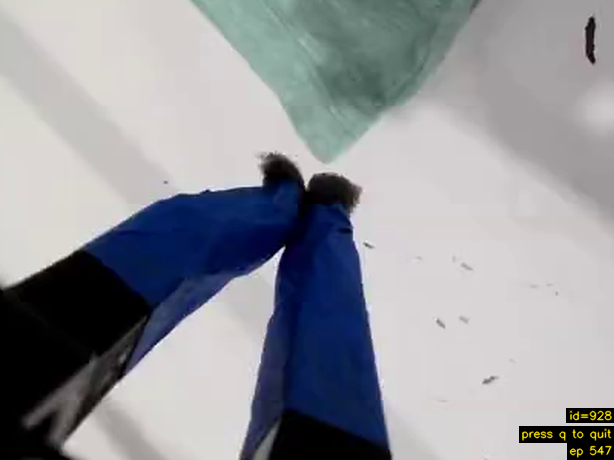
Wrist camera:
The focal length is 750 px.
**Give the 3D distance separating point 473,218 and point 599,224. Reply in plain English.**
It's about 3.5 cm.

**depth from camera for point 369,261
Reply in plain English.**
It's about 24.9 cm away.

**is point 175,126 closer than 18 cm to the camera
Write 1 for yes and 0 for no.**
0

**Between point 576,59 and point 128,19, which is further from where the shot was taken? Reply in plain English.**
My answer is point 128,19.

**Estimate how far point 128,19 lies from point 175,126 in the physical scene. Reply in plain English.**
Roughly 4.1 cm in a straight line.

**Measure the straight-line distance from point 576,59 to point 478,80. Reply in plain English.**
2.5 cm

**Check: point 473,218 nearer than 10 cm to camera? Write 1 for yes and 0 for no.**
0

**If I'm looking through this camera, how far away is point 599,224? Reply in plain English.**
It's 20.0 cm away.

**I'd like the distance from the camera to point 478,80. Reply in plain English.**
That's 19.7 cm.

